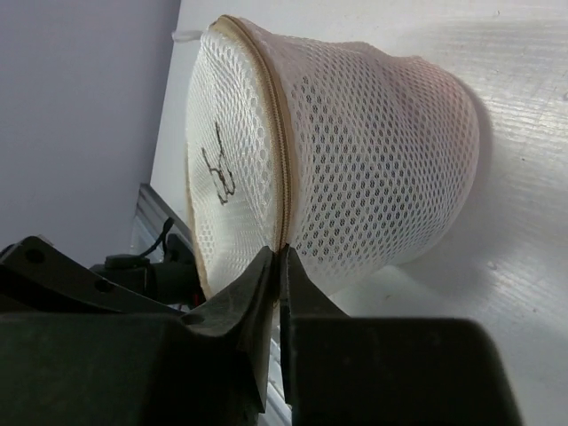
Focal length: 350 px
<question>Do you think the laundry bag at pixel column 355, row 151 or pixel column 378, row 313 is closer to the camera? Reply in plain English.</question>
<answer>Between the laundry bag at pixel column 355, row 151 and pixel column 378, row 313, the one that comes first in depth is the laundry bag at pixel column 355, row 151.</answer>
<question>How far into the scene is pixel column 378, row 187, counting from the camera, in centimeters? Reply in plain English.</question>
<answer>The estimated depth of pixel column 378, row 187 from the camera is 16.5 centimeters.</answer>
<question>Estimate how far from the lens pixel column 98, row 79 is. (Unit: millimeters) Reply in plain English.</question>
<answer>The z-distance from the camera to pixel column 98, row 79 is 605 millimeters.</answer>
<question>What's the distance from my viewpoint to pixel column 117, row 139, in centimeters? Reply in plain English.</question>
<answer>Seen from the camera, pixel column 117, row 139 lies at a depth of 66.1 centimeters.</answer>
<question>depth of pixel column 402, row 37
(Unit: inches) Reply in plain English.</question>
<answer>In camera coordinates, pixel column 402, row 37 has a depth of 10.6 inches.</answer>
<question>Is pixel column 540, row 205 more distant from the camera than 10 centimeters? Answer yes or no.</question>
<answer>Yes</answer>
